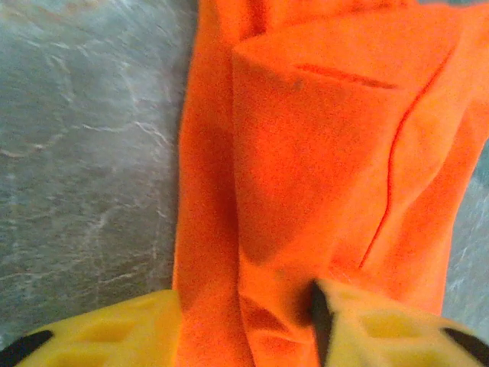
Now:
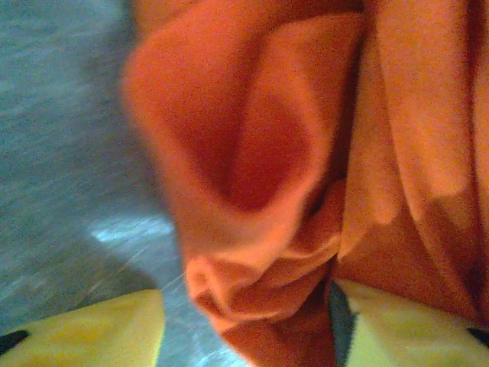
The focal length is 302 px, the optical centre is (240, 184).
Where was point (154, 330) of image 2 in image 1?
moved
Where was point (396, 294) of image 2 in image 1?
on the gripper
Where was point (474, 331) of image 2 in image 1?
on the gripper
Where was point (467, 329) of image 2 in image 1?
on the gripper
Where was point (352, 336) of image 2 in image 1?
on the gripper
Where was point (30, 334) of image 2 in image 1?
on the gripper
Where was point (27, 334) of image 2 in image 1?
on the gripper
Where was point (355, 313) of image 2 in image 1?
on the gripper
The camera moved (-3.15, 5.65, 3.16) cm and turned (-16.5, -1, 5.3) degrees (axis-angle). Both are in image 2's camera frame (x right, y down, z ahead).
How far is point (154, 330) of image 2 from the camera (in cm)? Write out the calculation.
In image 1: it moved, so can't triangulate
Depth ≈ 8.8 cm
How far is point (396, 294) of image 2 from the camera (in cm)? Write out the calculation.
In image 1: it moves with the camera, so can't triangulate
Depth ≈ 8.0 cm
